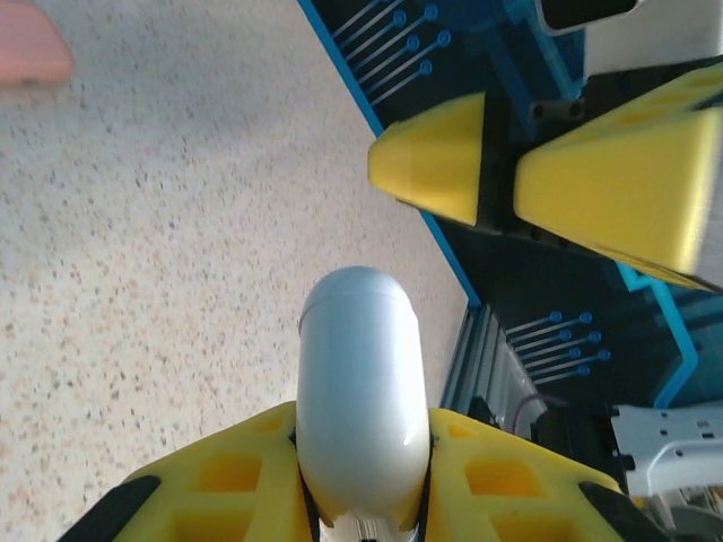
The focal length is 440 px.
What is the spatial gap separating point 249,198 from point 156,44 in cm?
13.2

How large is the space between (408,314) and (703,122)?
71mm

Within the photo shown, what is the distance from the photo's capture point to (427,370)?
0.476m

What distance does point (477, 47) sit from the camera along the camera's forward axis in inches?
22.67

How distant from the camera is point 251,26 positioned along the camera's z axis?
447 mm

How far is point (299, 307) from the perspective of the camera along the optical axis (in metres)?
0.347

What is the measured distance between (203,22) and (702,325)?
73.7cm

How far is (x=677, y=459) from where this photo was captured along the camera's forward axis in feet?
1.155

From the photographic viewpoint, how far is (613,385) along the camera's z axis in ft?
2.313

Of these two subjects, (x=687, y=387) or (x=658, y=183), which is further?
(x=687, y=387)

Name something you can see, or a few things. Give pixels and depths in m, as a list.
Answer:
- white case (362, 385): 0.062 m

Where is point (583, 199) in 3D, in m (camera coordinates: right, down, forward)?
(0.050, -0.016, 0.098)

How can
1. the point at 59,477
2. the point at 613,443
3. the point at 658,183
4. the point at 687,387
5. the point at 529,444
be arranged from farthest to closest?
the point at 687,387, the point at 613,443, the point at 59,477, the point at 658,183, the point at 529,444

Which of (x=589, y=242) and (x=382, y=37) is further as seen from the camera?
(x=382, y=37)

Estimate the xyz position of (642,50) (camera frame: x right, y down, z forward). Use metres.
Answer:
(0.097, -0.076, 0.150)

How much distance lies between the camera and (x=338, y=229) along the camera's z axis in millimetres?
438

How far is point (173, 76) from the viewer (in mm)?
330

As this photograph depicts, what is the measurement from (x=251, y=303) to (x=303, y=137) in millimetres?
214
